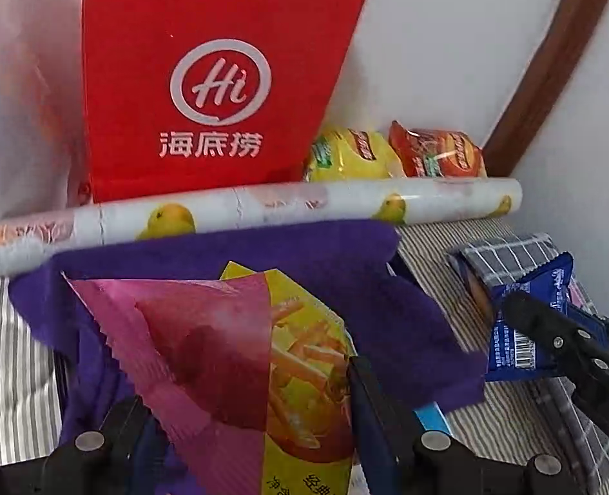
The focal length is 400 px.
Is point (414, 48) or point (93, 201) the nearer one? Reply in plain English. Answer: Point (93, 201), it seems.
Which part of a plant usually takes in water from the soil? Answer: The roots
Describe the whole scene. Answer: A gripper holds a pink and yellow snack packet above a striped surface with a purple cloth on it. Behind the cloth are a long white roll with a fruit pattern, two small snack packets and a red bag or box with white Chinese writing. On the right, a dark gripper is at a blue packet near a grey checked cloth.
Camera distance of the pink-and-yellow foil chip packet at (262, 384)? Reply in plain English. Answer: Close to 9.6 centimetres.
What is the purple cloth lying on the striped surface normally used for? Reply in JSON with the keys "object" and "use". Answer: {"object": "purple cloth", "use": "wiping or drying things"}
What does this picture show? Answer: Dark robot grippers are handling snack packets over a striped surface, with a purple cloth, a patterned roll and a red bag or box nearby.
